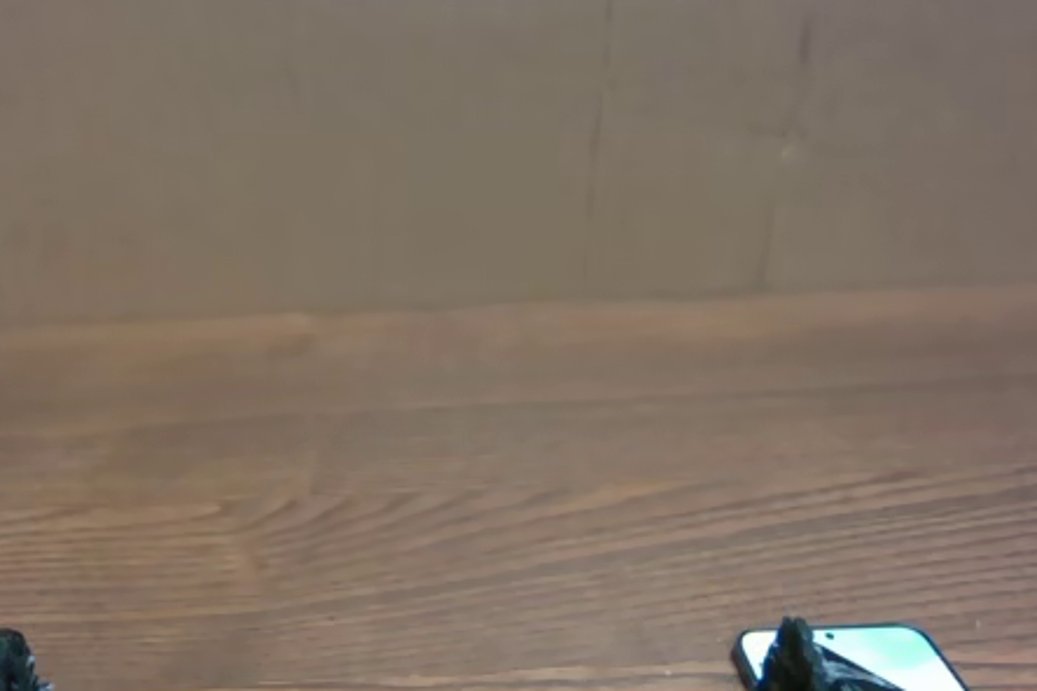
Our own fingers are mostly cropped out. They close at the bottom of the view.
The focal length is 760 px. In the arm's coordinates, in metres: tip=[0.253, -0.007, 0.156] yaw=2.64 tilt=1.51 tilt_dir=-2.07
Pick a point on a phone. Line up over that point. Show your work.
Phone: at (888, 647)
Spot straight below the gripper: below the picture
Gap right in the picture ≈ 0.183 m
Gap up in the picture ≈ 0.141 m
Picture right, in the arm's axes = (cos(yaw), sin(yaw)) = (cos(2.64), sin(2.64)) = (-0.877, 0.481)
Picture up, in the arm's axes = (-sin(yaw), cos(yaw)) = (-0.481, -0.877)
Move = gap right × picture right + gap up × picture up = 0.183 × (-0.877, 0.481) + 0.141 × (-0.481, -0.877) = (-0.228, -0.036) m
Target = tip + move = (0.253, -0.007) + (-0.228, -0.036) = (0.025, -0.043) m
Distance to move = √((-0.228)² + (-0.036)²) = 0.231 m
Lined up before moving (within 0.02 m)? 0.231 ≥ 0.02, so no
